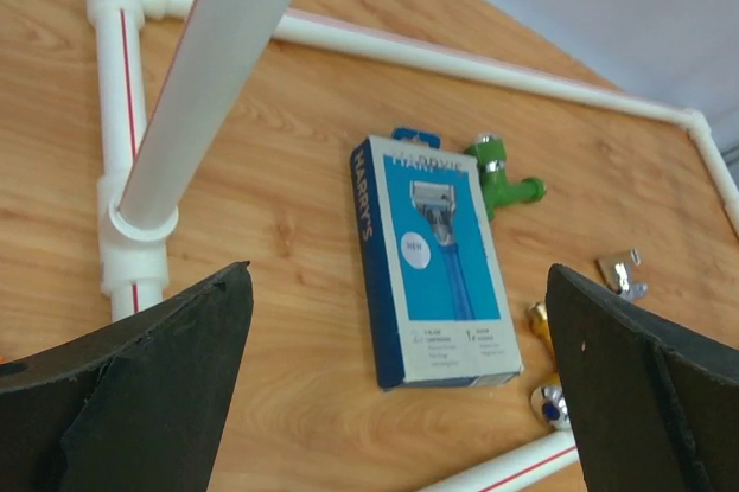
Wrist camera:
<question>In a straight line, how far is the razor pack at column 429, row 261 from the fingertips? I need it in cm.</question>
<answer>24.0 centimetres, roughly.</answer>
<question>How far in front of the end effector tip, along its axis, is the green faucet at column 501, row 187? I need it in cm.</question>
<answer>24.4 centimetres.</answer>
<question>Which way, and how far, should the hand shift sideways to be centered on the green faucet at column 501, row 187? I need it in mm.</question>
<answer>Estimate: 93 millimetres right.</answer>
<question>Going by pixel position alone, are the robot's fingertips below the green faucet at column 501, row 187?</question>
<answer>Yes.</answer>
